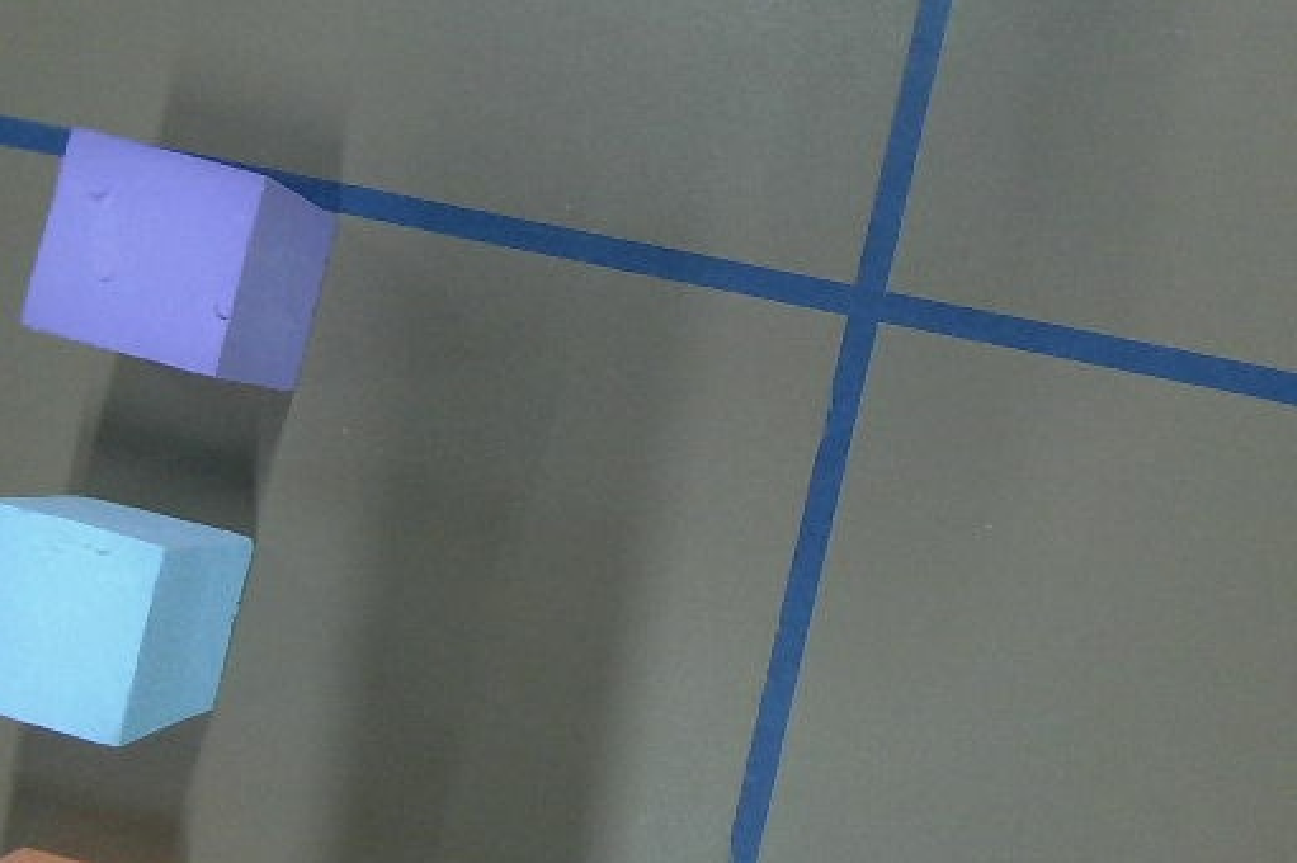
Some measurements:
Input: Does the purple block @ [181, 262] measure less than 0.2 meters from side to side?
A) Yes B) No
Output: A
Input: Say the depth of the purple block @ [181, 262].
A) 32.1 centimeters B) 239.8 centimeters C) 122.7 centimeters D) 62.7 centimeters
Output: A
